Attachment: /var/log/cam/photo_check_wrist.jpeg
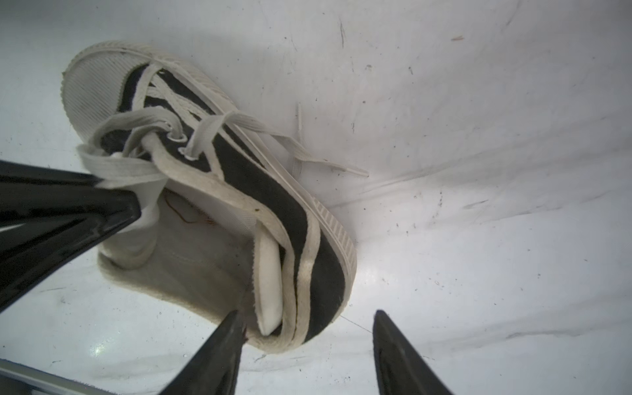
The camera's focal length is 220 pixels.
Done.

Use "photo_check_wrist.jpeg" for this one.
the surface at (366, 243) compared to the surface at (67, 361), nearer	the surface at (366, 243)
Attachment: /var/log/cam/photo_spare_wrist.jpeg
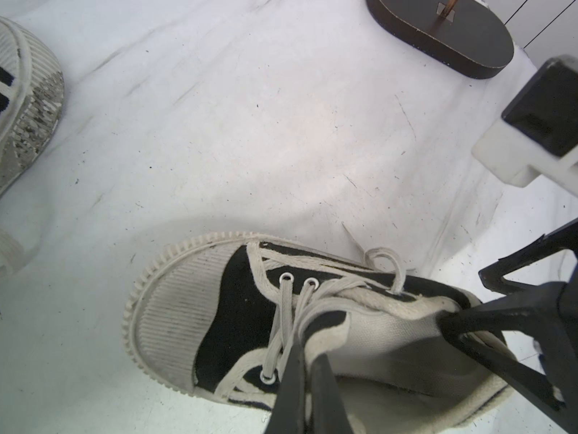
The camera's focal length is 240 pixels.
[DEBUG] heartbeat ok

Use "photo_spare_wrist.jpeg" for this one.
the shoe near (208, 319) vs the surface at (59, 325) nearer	the shoe near (208, 319)
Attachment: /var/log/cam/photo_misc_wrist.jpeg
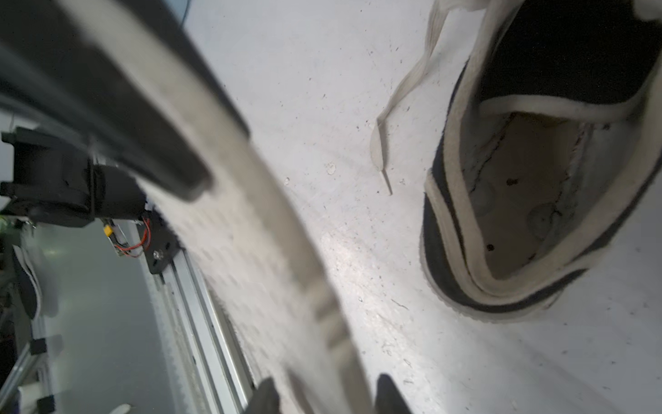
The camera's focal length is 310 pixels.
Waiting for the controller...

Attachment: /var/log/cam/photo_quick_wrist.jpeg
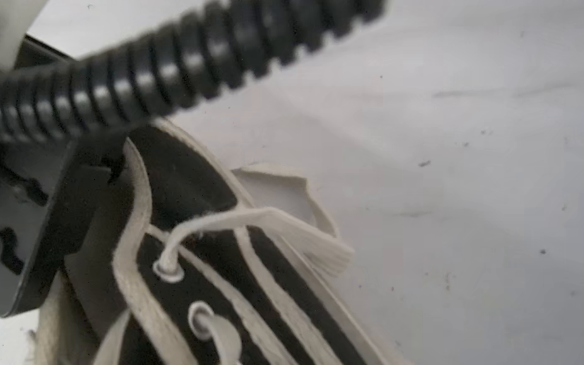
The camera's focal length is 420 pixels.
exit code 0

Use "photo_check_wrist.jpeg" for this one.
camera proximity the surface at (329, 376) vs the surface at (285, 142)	the surface at (285, 142)
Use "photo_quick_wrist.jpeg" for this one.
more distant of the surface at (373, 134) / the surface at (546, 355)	the surface at (373, 134)
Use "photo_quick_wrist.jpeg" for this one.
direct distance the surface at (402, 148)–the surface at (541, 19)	3 inches
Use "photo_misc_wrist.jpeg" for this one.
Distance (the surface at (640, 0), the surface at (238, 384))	14 inches
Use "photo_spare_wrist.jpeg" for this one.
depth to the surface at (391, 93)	11 inches
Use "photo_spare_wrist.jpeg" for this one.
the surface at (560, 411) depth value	4 inches
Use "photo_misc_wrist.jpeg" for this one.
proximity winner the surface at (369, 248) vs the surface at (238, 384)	the surface at (369, 248)
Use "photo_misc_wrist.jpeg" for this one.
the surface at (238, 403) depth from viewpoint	12 inches
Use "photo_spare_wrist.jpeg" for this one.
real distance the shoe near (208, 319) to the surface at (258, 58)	9 inches
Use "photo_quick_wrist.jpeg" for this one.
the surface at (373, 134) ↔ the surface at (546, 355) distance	4 inches
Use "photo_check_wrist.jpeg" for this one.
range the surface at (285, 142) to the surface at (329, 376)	8 inches
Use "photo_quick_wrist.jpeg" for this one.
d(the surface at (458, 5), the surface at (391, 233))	4 inches
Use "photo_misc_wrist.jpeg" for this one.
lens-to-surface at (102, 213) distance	14 inches
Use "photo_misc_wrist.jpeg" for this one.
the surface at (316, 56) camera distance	11 inches
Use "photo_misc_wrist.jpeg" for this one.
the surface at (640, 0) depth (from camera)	4 inches
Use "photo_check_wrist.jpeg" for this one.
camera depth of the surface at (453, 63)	6 inches
